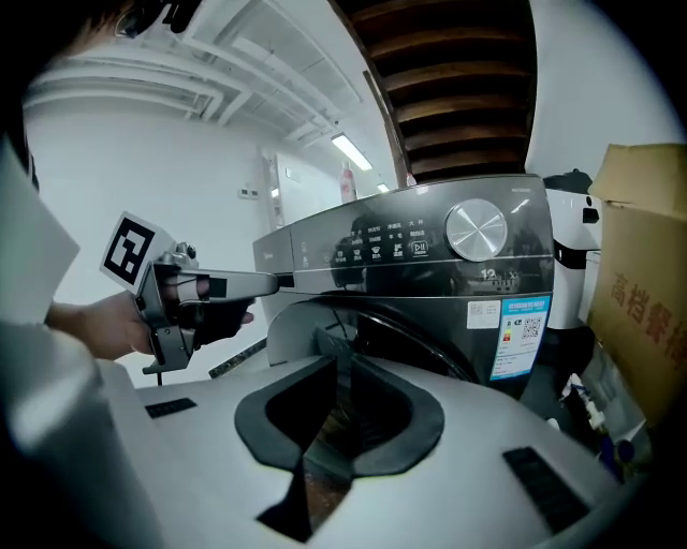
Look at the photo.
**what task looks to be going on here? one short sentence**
Someone is using hand-held grippers to operate a washing machine.

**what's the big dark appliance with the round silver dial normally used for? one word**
Laundry

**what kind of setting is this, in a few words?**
Indoor room with white walls

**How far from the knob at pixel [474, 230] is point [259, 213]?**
roughly 5.7 ft

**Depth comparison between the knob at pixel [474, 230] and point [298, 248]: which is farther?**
point [298, 248]

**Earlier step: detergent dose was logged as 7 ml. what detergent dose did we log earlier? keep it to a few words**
7 ml

